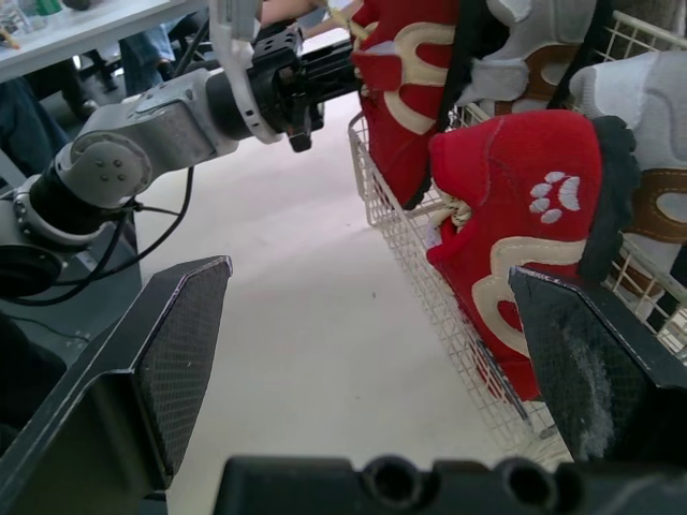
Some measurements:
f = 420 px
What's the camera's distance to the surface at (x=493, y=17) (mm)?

~217 millimeters

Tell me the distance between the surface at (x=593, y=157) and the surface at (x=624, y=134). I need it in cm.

~1.5 centimeters

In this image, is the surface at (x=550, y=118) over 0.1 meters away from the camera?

yes

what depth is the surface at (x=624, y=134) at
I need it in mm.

~138 millimeters

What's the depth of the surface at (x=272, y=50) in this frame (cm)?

~26.9 centimeters

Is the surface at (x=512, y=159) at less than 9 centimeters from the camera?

no

